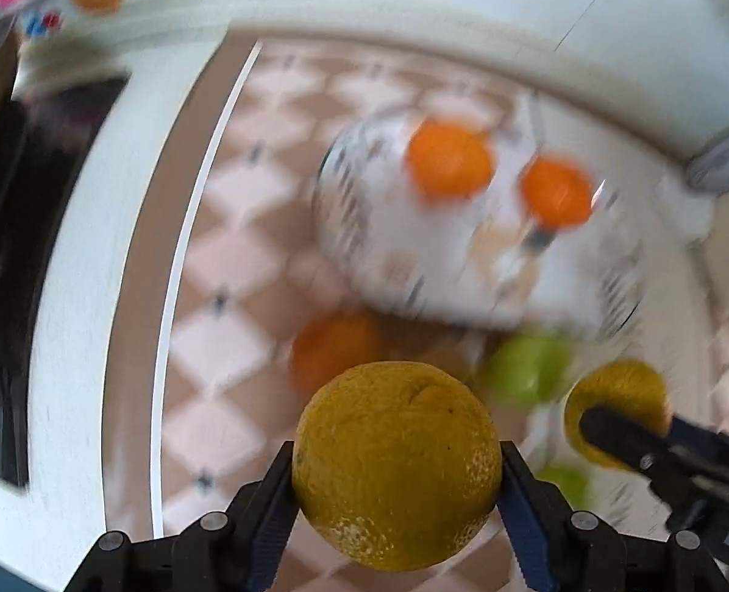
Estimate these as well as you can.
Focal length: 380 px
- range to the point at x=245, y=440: 22.2 cm
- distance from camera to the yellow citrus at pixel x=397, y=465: 7.6 cm
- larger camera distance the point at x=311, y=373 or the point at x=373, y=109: the point at x=373, y=109
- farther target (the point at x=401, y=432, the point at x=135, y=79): the point at x=135, y=79
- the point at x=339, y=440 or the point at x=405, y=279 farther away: the point at x=405, y=279
